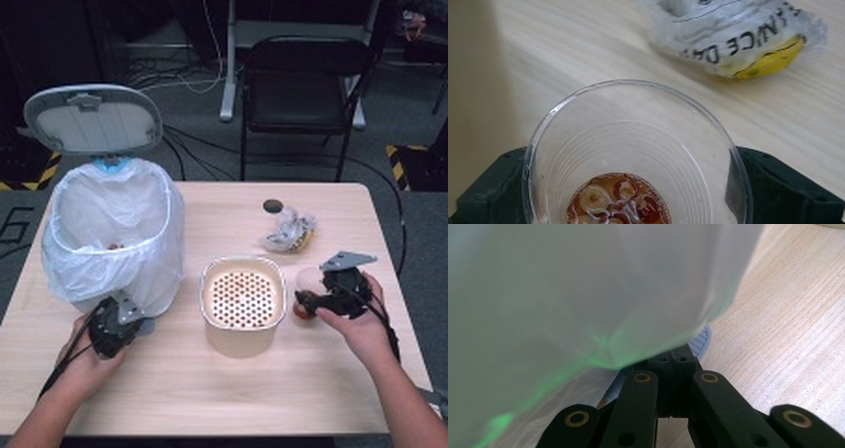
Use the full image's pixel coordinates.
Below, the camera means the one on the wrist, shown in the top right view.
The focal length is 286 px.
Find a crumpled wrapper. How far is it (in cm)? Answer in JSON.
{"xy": [729, 29], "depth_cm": 18.6}
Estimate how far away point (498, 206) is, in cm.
7.0
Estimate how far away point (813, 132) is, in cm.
21.2
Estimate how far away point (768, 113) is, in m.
0.218
